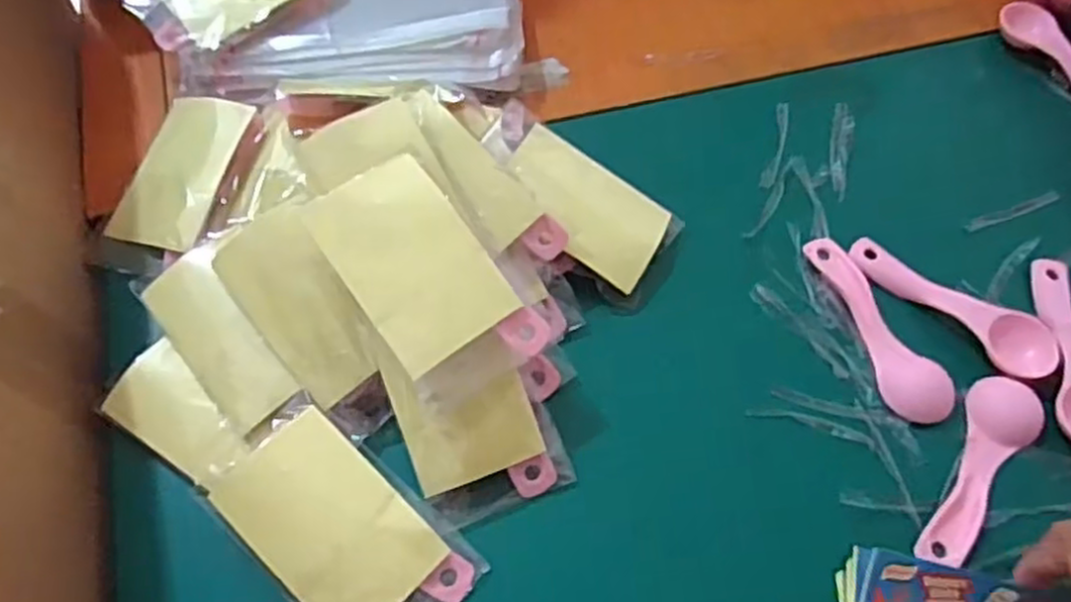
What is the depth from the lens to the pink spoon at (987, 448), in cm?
36.6
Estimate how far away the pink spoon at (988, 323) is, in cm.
41.0
